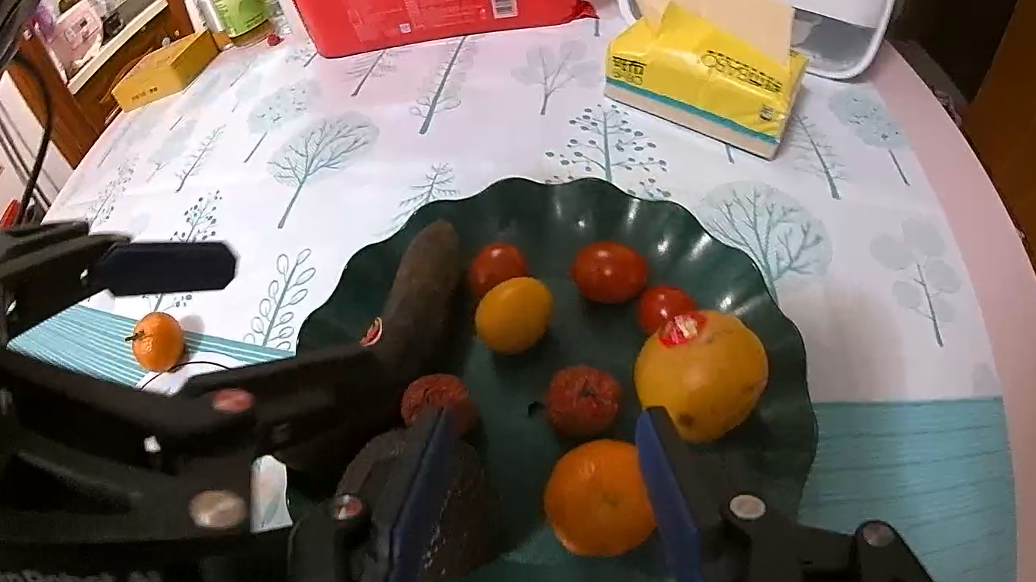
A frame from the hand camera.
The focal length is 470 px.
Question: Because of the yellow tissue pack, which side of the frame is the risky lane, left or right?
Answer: right

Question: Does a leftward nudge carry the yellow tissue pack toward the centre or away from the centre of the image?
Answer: toward the centre

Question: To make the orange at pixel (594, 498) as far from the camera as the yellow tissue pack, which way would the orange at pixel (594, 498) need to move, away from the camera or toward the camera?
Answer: away from the camera

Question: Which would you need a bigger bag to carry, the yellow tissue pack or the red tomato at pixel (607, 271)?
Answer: the yellow tissue pack

